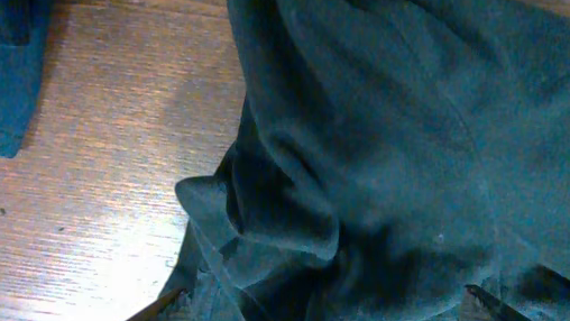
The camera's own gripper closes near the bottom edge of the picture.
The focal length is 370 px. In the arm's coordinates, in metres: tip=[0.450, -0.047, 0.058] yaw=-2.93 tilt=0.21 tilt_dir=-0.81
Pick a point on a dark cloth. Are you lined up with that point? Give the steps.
Dark cloth: pixel (9, 7)
Where the gripper would land: (343, 216)
Gap right in the picture ≈ -0.107 m
Gap up in the picture ≈ 0.079 m
Picture right, in the arm's axes = (cos(yaw), sin(yaw)) = (cos(-2.93), sin(-2.93)) = (-0.978, -0.210)
Picture up, in the arm's axes = (-sin(yaw), cos(yaw)) = (0.210, -0.978)
Move = gap right × picture right + gap up × picture up = -0.107 × (-0.978, -0.210) + 0.079 × (0.210, -0.978) = (0.121, -0.055) m
New position = tip + move = (0.450, -0.047) + (0.121, -0.055) = (0.571, -0.102) m
Distance to move = √(0.121² + (-0.055)²) = 0.133 m
Lined up (within 0.02 m)? 0.133 ≥ 0.02, so no
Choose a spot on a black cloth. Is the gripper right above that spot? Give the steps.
Black cloth: pixel (456, 155)
Where the gripper would land: (343, 216)
Gap right in the picture ≈ 0.045 m
Gap up in the picture ≈ 0.028 m
Picture right, in the arm's axes = (cos(yaw), sin(yaw)) = (cos(-2.93), sin(-2.93)) = (-0.978, -0.210)
Picture up, in the arm's axes = (-sin(yaw), cos(yaw)) = (0.210, -0.978)
Move = gap right × picture right + gap up × picture up = 0.045 × (-0.978, -0.210) + 0.028 × (0.210, -0.978) = (-0.038, -0.037) m
New position = tip + move = (0.450, -0.047) + (-0.038, -0.037) = (0.412, -0.084) m
Distance to move = √((-0.038)² + (-0.037)²) = 0.053 m
Lined up (within 0.02 m)? 0.053 ≥ 0.02, so no
